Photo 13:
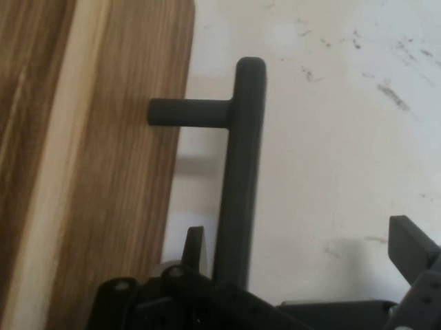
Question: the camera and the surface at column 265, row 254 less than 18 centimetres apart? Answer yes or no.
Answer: No.

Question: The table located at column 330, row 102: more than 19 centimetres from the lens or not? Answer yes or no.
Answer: Yes.

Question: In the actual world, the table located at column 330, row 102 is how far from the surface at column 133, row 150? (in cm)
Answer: 13.1 centimetres.

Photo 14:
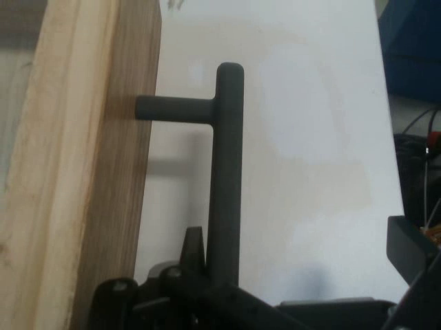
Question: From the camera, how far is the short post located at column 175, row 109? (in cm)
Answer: 18.8 centimetres.

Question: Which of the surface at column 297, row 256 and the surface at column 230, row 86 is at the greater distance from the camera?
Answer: The surface at column 297, row 256.

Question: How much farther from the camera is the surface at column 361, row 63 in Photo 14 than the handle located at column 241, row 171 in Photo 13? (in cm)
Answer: 13.6 centimetres.

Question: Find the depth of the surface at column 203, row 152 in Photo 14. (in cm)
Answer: 28.3 centimetres.

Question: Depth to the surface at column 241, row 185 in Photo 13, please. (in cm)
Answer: 17.7 centimetres.

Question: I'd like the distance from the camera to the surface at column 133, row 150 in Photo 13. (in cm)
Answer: 18.6 centimetres.

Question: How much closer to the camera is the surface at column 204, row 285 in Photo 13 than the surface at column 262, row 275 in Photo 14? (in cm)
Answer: 14.1 centimetres.

